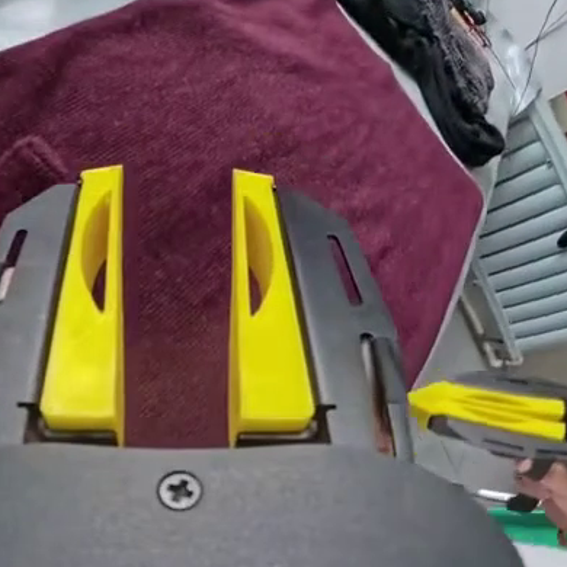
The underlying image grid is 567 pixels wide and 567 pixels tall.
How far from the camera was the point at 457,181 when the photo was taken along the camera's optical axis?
2.542 feet

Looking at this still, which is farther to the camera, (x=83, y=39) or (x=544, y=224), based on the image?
(x=544, y=224)

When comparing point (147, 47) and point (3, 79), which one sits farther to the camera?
point (147, 47)

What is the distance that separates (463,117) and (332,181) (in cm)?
59.5

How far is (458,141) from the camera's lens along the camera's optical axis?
0.845 m

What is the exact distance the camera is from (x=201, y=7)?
0.405 meters

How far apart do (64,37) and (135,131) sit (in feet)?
0.392

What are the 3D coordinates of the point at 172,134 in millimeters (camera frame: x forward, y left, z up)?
(355, 102, 137)

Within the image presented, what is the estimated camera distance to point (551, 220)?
2.007m

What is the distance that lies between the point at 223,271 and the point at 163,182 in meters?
0.094

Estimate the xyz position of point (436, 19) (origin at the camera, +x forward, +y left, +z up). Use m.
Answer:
(0.905, -0.441, 0.649)

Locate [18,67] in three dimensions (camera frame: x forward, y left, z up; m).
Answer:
(0.261, 0.222, 0.175)

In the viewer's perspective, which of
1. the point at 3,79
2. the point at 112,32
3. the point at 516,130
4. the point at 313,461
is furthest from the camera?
the point at 516,130

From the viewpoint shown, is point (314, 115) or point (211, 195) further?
point (314, 115)

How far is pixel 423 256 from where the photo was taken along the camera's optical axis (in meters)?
0.598

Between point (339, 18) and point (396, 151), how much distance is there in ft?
0.935

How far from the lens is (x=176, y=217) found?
343 millimetres

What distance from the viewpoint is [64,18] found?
12.33 inches

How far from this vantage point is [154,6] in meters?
0.365

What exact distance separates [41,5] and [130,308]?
32.3 cm

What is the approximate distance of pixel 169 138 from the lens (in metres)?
0.352

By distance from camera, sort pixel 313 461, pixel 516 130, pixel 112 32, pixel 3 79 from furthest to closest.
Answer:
1. pixel 516 130
2. pixel 112 32
3. pixel 3 79
4. pixel 313 461

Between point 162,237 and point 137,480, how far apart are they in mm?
296
